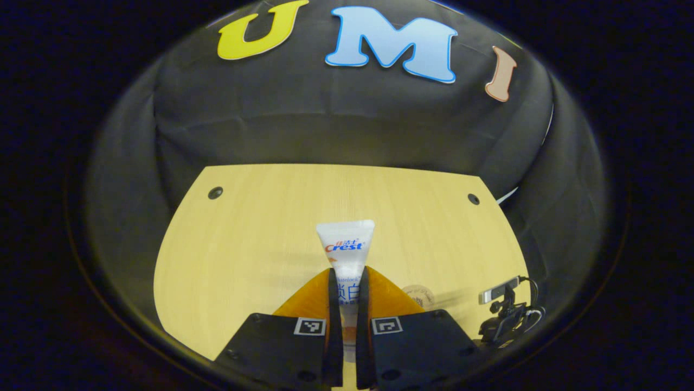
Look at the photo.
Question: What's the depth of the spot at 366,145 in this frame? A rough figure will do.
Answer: Approx. 59 centimeters.

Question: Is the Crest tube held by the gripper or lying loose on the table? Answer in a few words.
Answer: Held by the gripper

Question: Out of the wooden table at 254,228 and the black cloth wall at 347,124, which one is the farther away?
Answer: The black cloth wall.

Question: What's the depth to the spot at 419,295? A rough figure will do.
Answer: Approx. 31 centimeters.

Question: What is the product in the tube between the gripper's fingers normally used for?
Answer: It is used for cleaning teeth.

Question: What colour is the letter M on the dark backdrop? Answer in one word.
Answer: Blue

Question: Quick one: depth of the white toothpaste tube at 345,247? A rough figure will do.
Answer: Approx. 13 centimeters.

